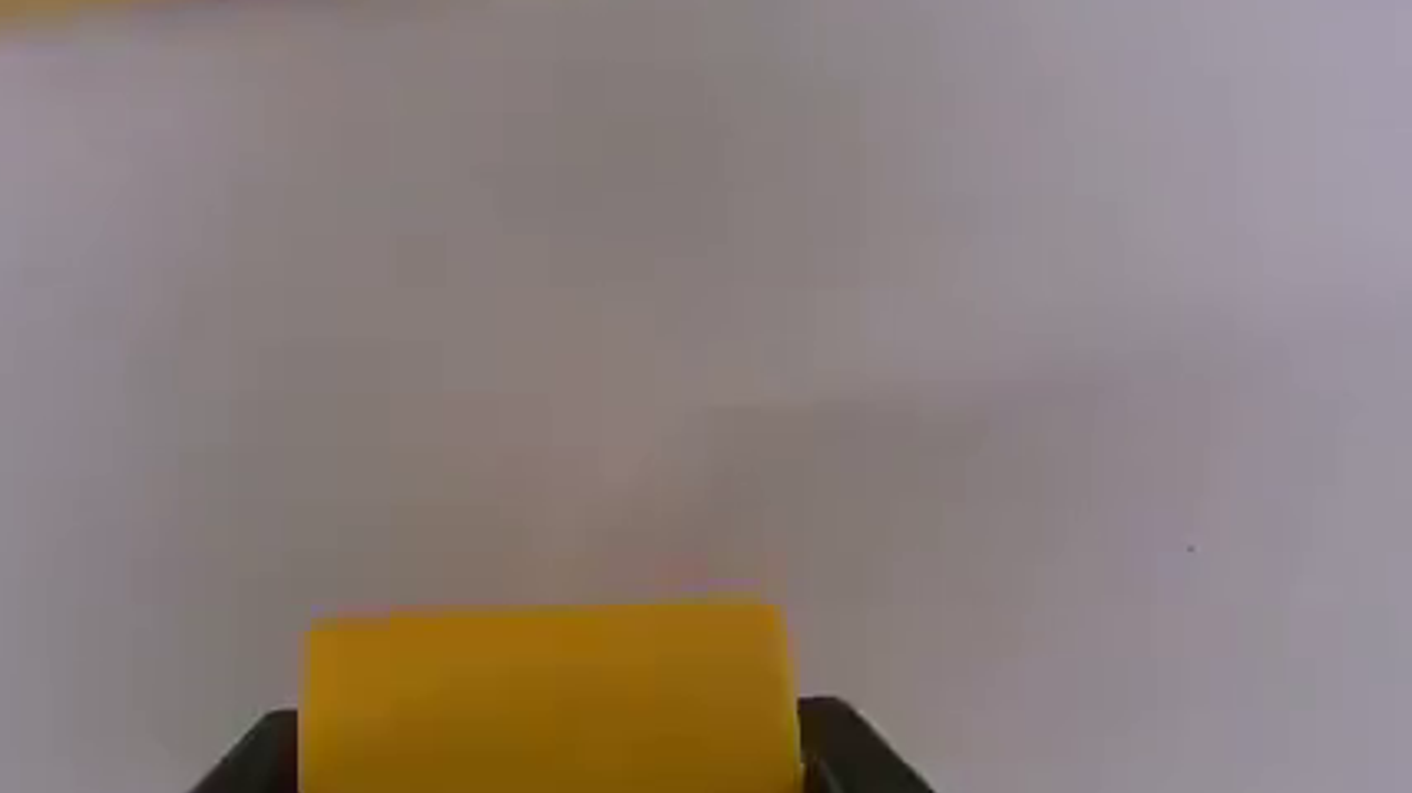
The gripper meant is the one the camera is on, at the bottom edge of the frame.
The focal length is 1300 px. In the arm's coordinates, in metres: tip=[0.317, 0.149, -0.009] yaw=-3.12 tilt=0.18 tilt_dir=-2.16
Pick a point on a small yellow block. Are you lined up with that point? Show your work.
Small yellow block: at (550, 788)
Spot straight below the gripper: (562, 777)
Offset right in the picture ~ -0.002 m
Offset up in the picture ~ 0.007 m
Picture right, in the arm's axes = (cos(yaw), sin(yaw)) = (cos(-3.12), sin(-3.12)) = (-1.000, -0.022)
Picture up, in the arm's axes = (-sin(yaw), cos(yaw)) = (0.022, -1.000)
Move = offset right * picture right + offset up * picture up = -0.002 * (-1.000, -0.022) + 0.007 * (0.022, -1.000) = (0.002, -0.007) m
New position = tip + move = (0.317, 0.149) + (0.002, -0.007) = (0.319, 0.142) m
Distance to move = sqrt(0.002**2 + (-0.007)**2) = 0.007 m
Lined up (within 0.02 m)? 0.007 < 0.02, so yes
